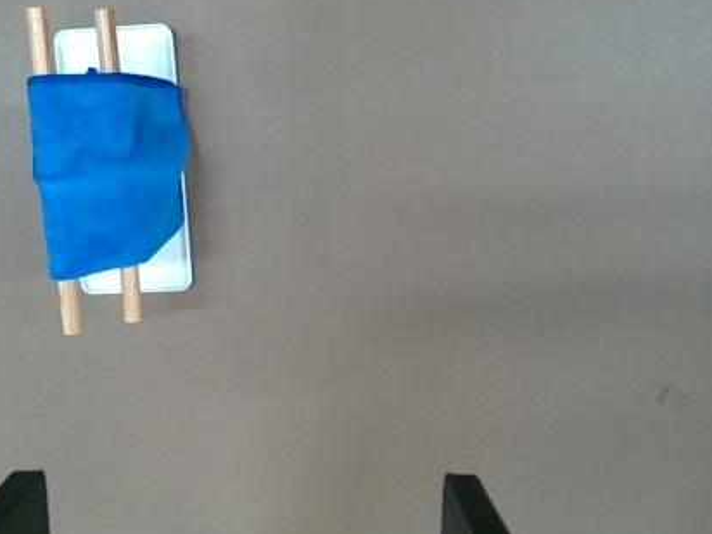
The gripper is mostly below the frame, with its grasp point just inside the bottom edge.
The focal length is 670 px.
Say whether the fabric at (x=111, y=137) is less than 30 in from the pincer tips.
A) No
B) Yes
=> B)
